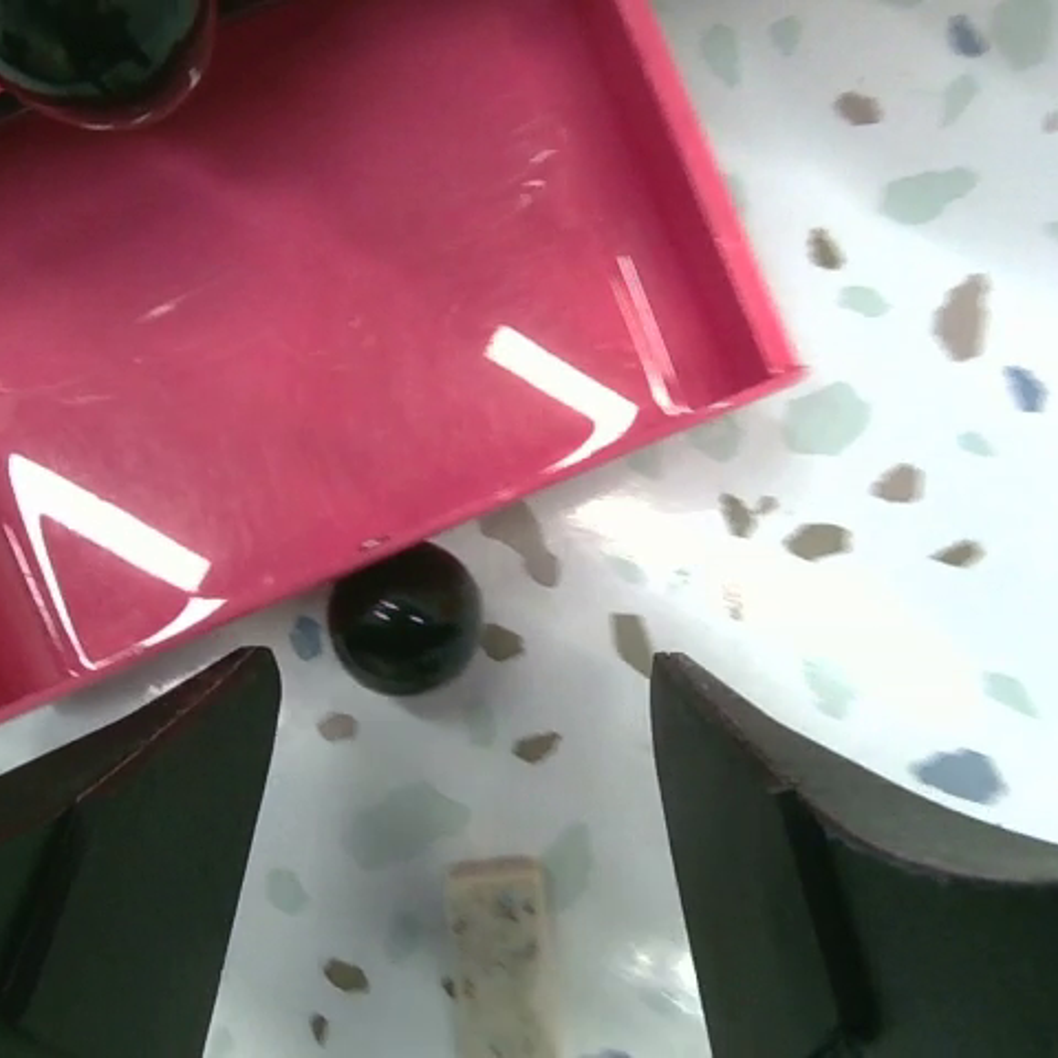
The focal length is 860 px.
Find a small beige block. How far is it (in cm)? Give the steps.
Position in the image: (497, 953)
Endpoints: (455, 962), (550, 956)
Span in pixels = sqrt((550 - 455)**2 + (962 - 956)**2) = 95 px
True span ~ 1.9 cm
Distance = focal length * true span / span in pixels = 860 * 1.9 / 95 = 17.2 cm
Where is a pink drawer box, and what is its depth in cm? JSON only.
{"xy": [276, 329], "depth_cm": 18.8}
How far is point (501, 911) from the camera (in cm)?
17.5
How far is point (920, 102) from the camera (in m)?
0.201
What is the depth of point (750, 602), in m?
0.192
